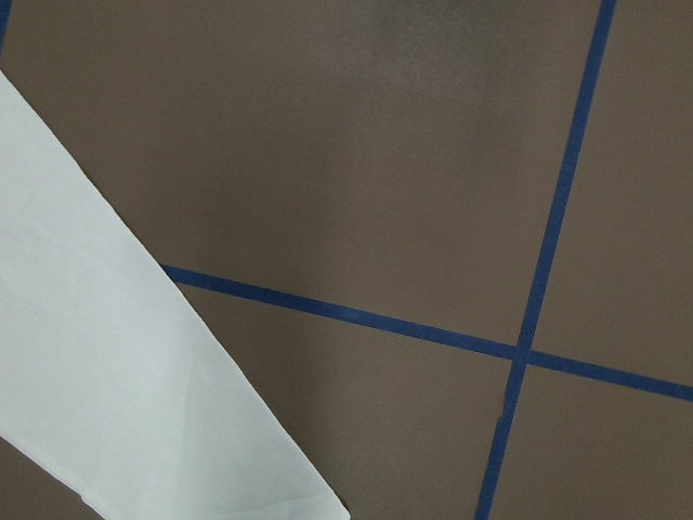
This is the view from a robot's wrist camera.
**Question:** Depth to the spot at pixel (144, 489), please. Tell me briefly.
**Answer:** The camera sees the spot at pixel (144, 489) at a depth of 34.8 cm.

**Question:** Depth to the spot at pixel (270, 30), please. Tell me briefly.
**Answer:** The camera sees the spot at pixel (270, 30) at a depth of 33.9 cm.

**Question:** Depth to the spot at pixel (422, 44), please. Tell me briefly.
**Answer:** The camera sees the spot at pixel (422, 44) at a depth of 33.8 cm.

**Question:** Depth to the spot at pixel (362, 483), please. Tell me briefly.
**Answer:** The camera sees the spot at pixel (362, 483) at a depth of 34.8 cm.

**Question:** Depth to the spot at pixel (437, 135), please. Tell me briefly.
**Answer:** The camera sees the spot at pixel (437, 135) at a depth of 34.0 cm.

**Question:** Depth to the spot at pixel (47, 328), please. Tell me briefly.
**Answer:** The camera sees the spot at pixel (47, 328) at a depth of 34.5 cm.

